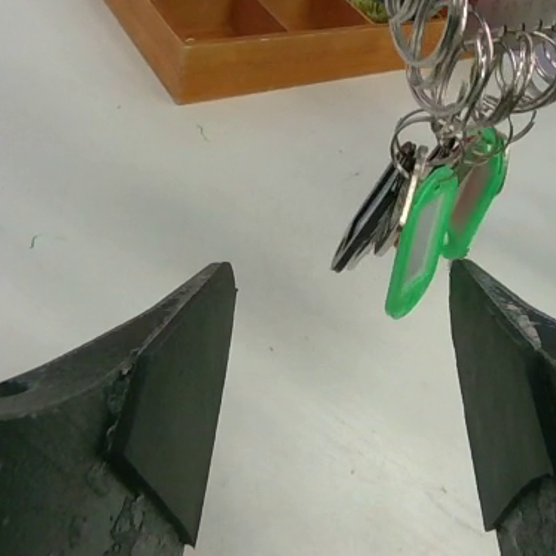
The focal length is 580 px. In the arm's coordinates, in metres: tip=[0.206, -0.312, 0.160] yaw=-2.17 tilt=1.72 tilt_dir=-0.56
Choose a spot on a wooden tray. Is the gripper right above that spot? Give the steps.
Wooden tray: pixel (256, 39)
Going straight down, the gripper lands at: (251, 500)
Offset right in the picture ≈ -0.041 m
Offset up in the picture ≈ 0.285 m
Picture right, in the arm's axes = (cos(yaw), sin(yaw)) = (cos(-2.17), sin(-2.17)) = (-0.564, -0.826)
Picture up, in the arm's axes = (-sin(yaw), cos(yaw)) = (0.826, -0.564)
Move = offset right · picture right + offset up · picture up = -0.041 · (-0.564, -0.826) + 0.285 · (0.826, -0.564) = (0.259, -0.127) m
Goal = tip + move = (0.206, -0.312) + (0.259, -0.127) = (0.465, -0.439) m
Distance to move = √(0.259² + (-0.127)²) = 0.288 m
Lined up (within 0.02 m)? 0.288 ≥ 0.02, so no
